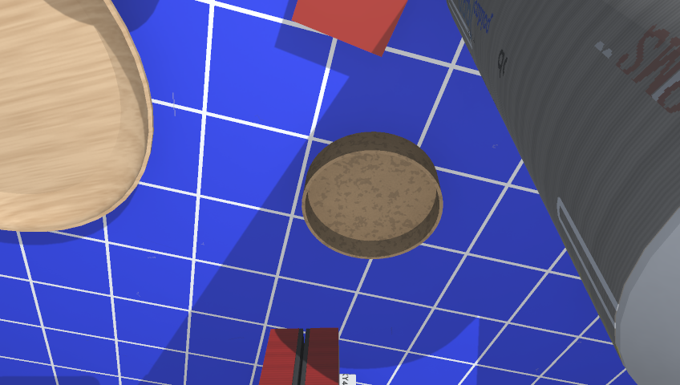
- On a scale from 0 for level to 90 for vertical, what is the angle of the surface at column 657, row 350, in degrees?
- around 45°
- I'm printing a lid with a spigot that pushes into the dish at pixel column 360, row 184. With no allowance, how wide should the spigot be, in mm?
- around 55 millimeters
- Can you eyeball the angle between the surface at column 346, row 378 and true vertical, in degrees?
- around 1°
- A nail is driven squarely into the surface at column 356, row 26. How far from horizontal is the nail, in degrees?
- around 90°
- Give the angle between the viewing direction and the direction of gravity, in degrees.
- around 38°
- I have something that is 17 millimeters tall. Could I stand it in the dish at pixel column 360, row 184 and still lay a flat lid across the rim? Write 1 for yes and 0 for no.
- 0
